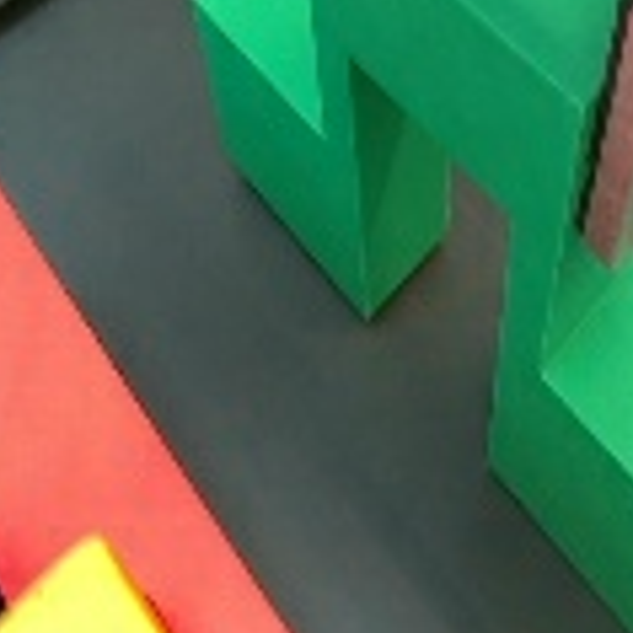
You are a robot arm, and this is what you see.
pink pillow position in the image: No pink pillow in this image
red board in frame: Yep
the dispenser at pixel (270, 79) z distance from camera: Dispenser not visible
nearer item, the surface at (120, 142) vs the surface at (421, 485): The surface at (421, 485)
